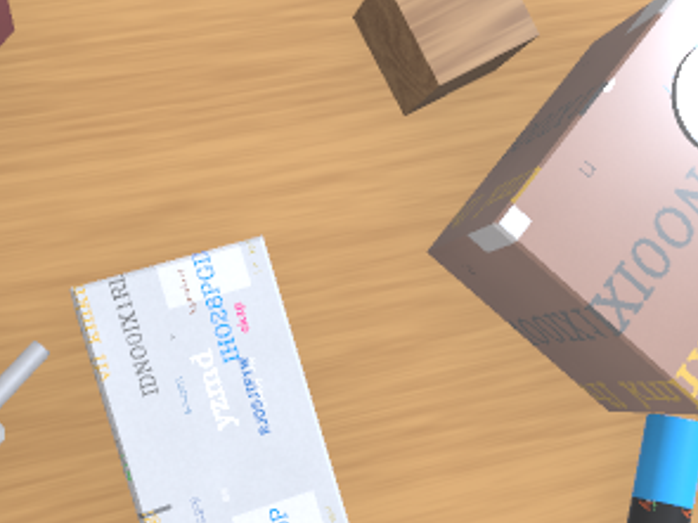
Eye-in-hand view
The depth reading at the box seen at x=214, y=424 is 19 cm.
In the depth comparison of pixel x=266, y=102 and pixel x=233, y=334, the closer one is pixel x=233, y=334.
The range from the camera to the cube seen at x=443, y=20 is 23 cm.
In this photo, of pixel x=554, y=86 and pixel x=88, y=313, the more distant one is pixel x=554, y=86.
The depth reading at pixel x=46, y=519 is 22 cm.
